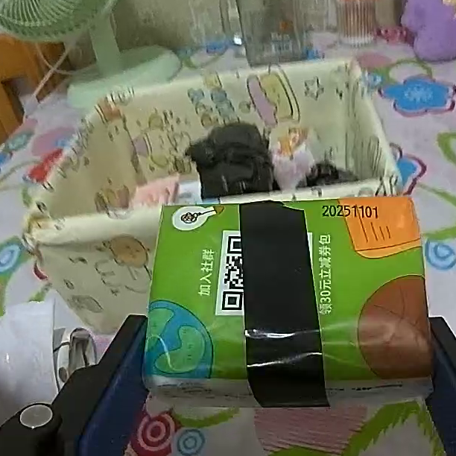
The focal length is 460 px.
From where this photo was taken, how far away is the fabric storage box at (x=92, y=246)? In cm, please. about 21.1 cm
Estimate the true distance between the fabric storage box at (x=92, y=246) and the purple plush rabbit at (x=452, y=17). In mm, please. about 470 mm
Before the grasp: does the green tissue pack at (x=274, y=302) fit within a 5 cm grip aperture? no
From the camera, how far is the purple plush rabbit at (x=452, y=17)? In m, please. about 0.487 m
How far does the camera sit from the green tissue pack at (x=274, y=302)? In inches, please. about 4.2 in
